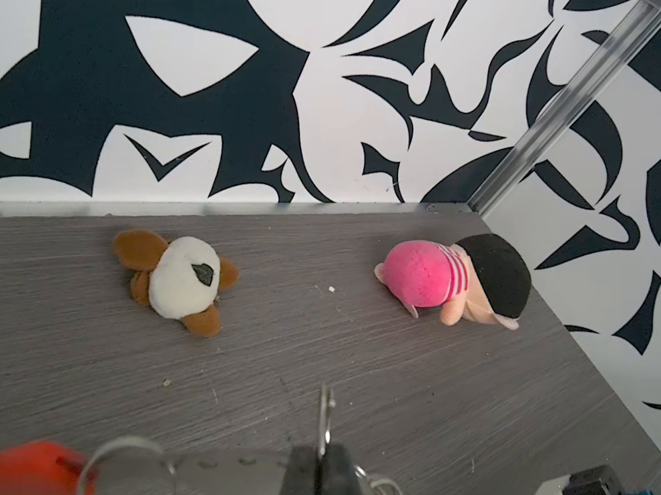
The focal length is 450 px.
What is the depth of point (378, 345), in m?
0.482
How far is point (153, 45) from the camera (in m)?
0.379
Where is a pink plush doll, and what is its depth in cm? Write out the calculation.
Location: (471, 277)
Opposite edges: (374, 273), (530, 283)
Size in pixels = √((530 - 374)² + (283 - 273)²) = 156 px
True size ≈ 18.5 cm
Depth = focal length · true size / size in pixels = 450 · 18.5 / 156 = 53.4 cm
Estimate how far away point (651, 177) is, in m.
0.653
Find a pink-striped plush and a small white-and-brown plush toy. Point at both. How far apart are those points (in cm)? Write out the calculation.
Pink-striped plush: at (426, 277), depth ≈ 50.1 cm
Small white-and-brown plush toy: at (181, 279), depth ≈ 37.7 cm
Difference in the image plane ≈ 23.7 cm
Depth difference = 50.1 - 37.7 = 12.4 cm
Straight-line distance = √(difference in the image plane² + depth difference²) = √(23.7² + 12.4²) = 26.7 cm
